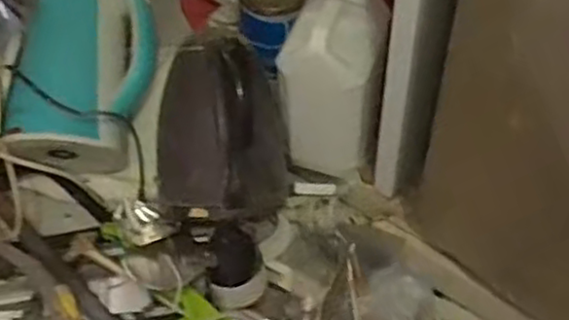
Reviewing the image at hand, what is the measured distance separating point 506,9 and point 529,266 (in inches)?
11.52

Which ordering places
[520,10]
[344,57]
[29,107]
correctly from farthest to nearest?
[29,107]
[344,57]
[520,10]

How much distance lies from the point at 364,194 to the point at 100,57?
15.04 inches

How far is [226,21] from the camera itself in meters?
1.038

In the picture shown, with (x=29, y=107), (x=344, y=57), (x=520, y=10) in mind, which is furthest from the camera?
(x=29, y=107)

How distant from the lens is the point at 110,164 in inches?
37.58

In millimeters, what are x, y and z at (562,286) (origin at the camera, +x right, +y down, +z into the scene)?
(267, 121, 665)

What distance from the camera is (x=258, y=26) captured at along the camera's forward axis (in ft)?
3.182

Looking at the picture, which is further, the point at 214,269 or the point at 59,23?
the point at 59,23

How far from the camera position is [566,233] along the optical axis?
0.614 meters

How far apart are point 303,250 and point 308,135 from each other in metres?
0.147

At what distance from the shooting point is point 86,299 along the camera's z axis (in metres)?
0.779

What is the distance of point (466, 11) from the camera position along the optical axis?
55.4 centimetres

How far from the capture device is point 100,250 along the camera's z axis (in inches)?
33.02

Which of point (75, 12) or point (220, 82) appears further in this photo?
point (75, 12)

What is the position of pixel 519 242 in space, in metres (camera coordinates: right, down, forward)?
(0.235, 0.083, 0.692)

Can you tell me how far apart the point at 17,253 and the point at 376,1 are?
507mm

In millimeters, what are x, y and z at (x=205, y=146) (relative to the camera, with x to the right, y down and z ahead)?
(-90, -16, 804)

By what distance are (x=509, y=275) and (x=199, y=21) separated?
2.083 feet

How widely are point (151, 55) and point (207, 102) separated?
0.542ft

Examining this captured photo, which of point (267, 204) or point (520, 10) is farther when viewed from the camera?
point (267, 204)

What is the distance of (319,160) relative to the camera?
88.7cm

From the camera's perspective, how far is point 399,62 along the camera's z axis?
0.690 meters
